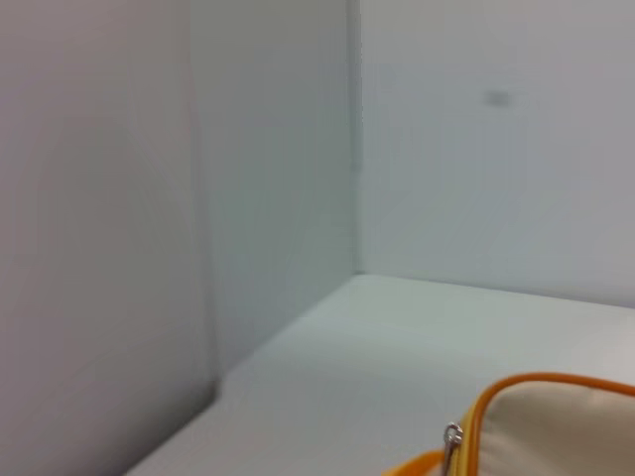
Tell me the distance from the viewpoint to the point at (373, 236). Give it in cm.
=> 92.1 cm.
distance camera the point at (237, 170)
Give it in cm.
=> 62.9 cm.
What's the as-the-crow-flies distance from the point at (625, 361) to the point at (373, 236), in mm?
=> 391 mm.
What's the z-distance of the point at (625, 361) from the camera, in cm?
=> 63.6 cm.
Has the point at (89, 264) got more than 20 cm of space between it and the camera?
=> Yes.
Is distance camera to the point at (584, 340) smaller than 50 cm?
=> No.
